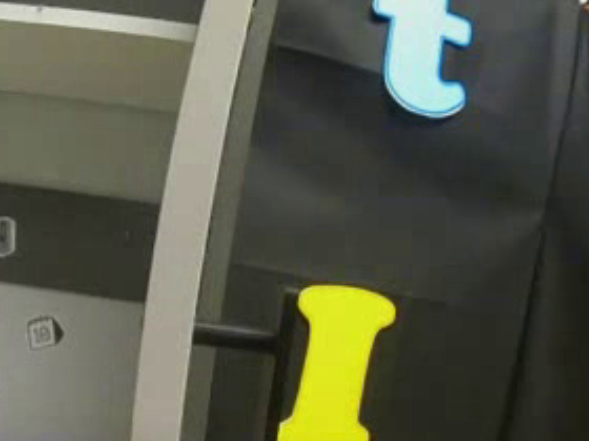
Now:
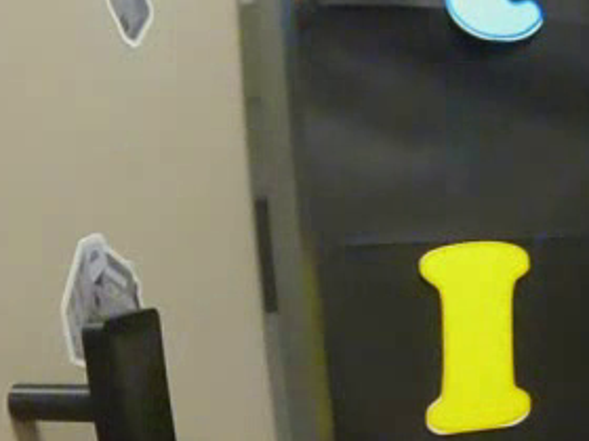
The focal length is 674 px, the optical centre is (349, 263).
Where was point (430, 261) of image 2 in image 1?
[308, 296]
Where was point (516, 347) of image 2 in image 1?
[366, 388]
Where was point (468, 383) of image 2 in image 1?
[316, 411]
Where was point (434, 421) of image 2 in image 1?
[280, 439]
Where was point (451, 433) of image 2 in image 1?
out of view
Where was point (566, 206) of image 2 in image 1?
[441, 274]
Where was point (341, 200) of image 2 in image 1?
[242, 224]
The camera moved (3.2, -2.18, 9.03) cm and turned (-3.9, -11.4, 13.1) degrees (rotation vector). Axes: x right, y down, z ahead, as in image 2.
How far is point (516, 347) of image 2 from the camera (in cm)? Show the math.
In image 1: (366, 388)
Lens distortion: too large to triangulate
Depth: about 104.5 cm
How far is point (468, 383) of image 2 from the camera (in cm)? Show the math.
In image 1: (316, 411)
Lens distortion: too large to triangulate
Depth: about 103.8 cm
